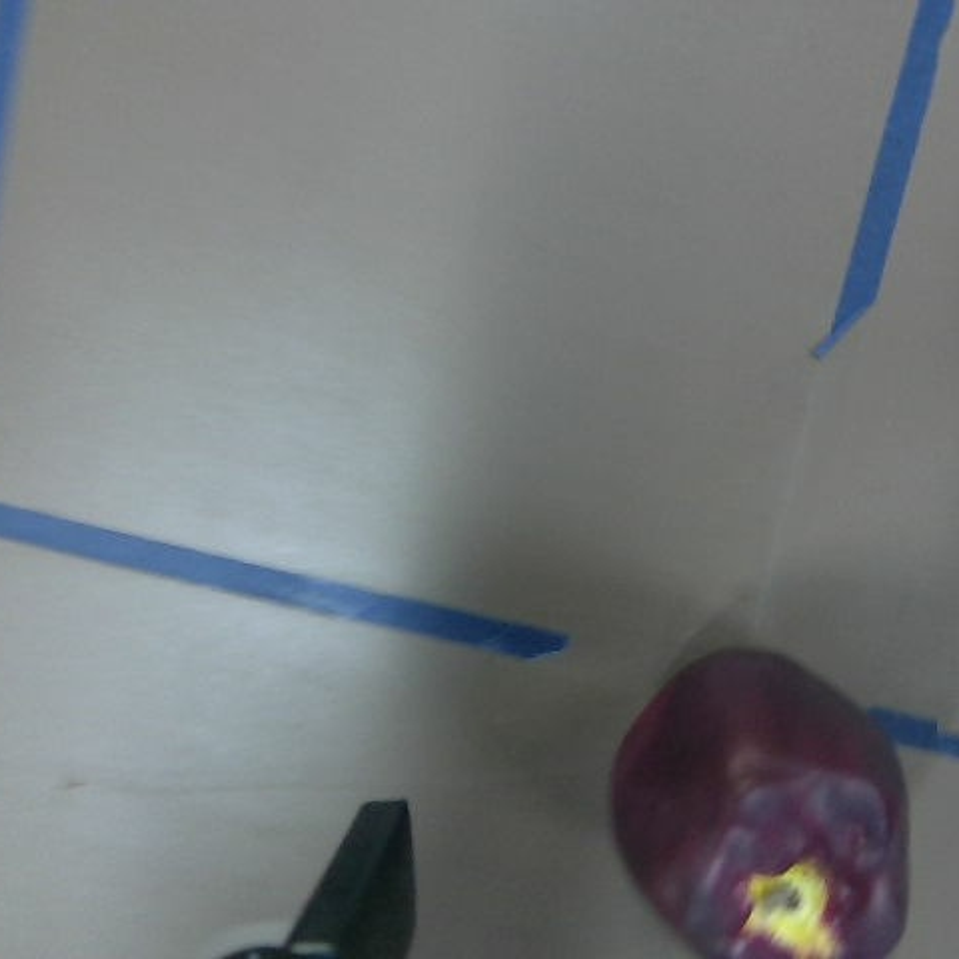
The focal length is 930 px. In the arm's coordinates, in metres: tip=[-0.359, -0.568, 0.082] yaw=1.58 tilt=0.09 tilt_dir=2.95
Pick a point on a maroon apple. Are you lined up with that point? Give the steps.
Maroon apple: pixel (760, 808)
Going straight down, the gripper lands at: (664, 708)
Gap right in the image: about 0.018 m
Gap up in the image: about -0.013 m
Image right, in the arm's axes = (cos(yaw), sin(yaw)) = (cos(1.58), sin(1.58)) = (-0.009, 1.000)
Image up, in the arm's axes = (-sin(yaw), cos(yaw)) = (-1.000, -0.009)
Move = gap right * image right + gap up * image up = 0.018 * (-0.009, 1.000) + (-0.013) * (-1.000, -0.009) = (0.013, 0.018) m
Target = tip + move = (-0.359, -0.568) + (0.013, 0.018) = (-0.346, -0.550) m
Distance to move = sqrt(0.013^2 + 0.018^2) = 0.022 m
Lined up (within 0.02 m)? 0.022 >= 0.02, so no
